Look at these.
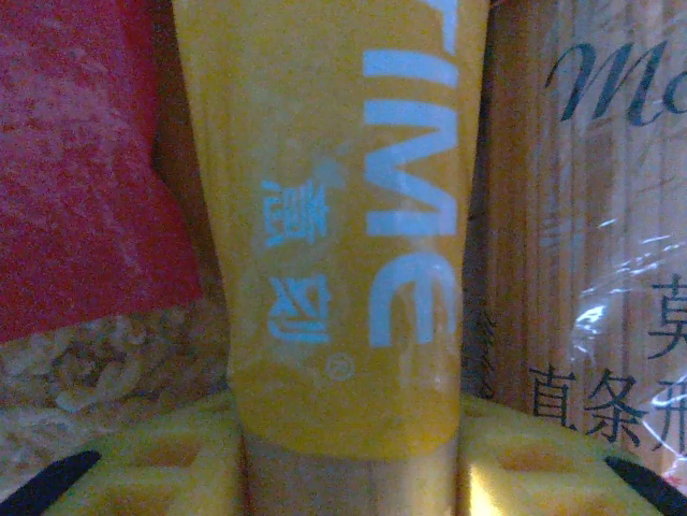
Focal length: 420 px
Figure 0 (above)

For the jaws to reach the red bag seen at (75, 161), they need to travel 4.3 centimetres to the left, 5.7 centimetres up and 0.4 centimetres back.
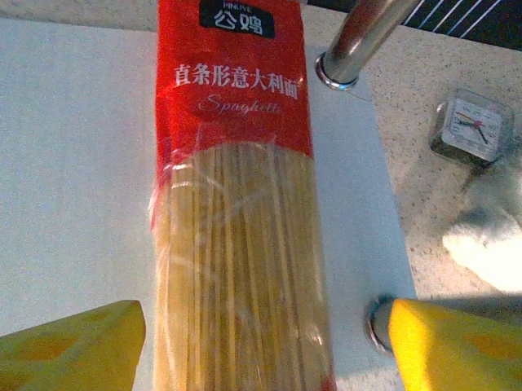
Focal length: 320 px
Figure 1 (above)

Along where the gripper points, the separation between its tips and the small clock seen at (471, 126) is 21.7 centimetres.
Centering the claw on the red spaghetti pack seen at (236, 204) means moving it 1.2 centimetres to the left and 1.0 centimetres up.
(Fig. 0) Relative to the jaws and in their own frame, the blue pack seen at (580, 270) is 4.1 centimetres to the right, 3.7 centimetres up and 0.2 centimetres back.
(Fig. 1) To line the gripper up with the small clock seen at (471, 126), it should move 18.6 centimetres to the right and 0.5 centimetres up.
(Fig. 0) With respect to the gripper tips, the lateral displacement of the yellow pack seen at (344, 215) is 0.1 centimetres to the left.
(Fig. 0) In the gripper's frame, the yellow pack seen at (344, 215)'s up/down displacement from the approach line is 5.2 centimetres up.
